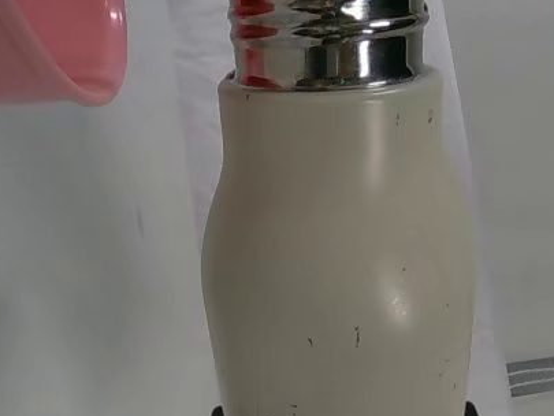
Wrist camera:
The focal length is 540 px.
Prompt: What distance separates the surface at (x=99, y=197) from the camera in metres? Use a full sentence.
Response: From the lens, the surface at (x=99, y=197) is about 0.328 m away.

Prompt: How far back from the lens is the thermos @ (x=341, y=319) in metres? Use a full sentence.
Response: The distance from the camera to the thermos @ (x=341, y=319) is 0.116 m.

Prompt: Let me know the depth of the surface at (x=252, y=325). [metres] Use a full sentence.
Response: The z-distance from the camera to the surface at (x=252, y=325) is 0.125 m.

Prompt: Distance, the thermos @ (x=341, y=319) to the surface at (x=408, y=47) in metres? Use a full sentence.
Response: The direct distance between the thermos @ (x=341, y=319) and the surface at (x=408, y=47) works out to 0.058 m.

